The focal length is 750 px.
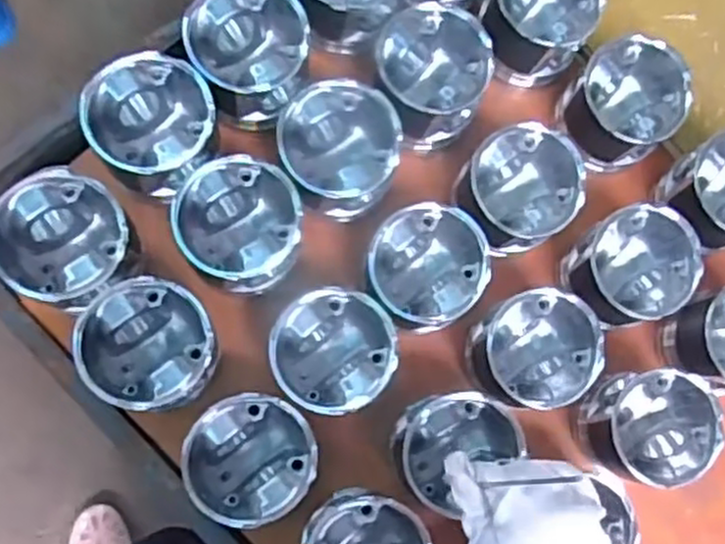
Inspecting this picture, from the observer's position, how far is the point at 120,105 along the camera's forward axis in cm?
58.6

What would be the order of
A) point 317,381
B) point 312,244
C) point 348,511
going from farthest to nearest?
point 312,244 → point 317,381 → point 348,511

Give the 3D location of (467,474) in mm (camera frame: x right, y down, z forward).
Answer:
(67, 129, 459)

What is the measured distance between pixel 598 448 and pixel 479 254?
0.607 feet

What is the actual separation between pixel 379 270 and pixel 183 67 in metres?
0.211

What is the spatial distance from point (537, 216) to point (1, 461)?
1.023 metres

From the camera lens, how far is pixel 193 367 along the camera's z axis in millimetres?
554

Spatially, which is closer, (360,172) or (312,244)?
(360,172)

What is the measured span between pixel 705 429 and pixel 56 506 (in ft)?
3.329

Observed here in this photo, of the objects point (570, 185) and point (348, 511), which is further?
point (570, 185)

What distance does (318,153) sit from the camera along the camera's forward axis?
62.8cm

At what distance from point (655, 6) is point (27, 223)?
58.5cm

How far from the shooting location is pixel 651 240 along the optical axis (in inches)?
25.04

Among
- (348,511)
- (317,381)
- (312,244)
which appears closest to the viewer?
(348,511)

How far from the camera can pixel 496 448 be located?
58.0 centimetres

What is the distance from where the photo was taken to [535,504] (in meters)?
0.439

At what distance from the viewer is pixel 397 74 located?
625 millimetres

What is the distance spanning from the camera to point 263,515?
1.752 feet

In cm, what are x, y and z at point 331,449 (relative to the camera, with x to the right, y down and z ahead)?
(-2.5, 15.4, 63.3)

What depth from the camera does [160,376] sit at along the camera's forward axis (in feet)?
1.786

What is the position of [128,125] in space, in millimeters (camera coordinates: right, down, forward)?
(-177, -109, 600)

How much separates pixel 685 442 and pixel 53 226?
0.520 meters
